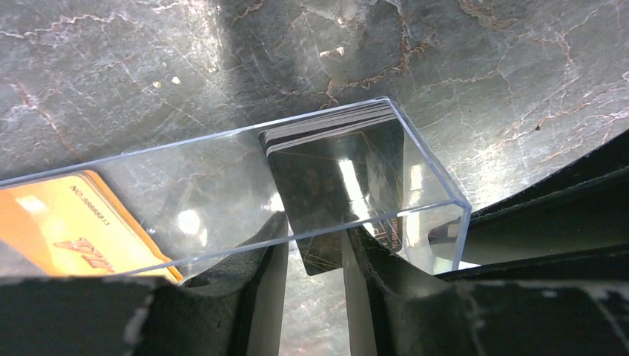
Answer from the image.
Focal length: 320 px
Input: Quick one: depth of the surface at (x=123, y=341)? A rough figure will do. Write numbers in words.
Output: three centimetres
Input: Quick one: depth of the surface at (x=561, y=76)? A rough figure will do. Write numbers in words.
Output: fourteen centimetres
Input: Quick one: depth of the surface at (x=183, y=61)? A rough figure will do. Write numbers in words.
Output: eleven centimetres
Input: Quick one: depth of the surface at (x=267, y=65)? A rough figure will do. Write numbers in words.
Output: twelve centimetres
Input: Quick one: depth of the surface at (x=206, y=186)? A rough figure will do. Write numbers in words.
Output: fifteen centimetres
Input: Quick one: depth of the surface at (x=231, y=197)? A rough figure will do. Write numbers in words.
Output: sixteen centimetres
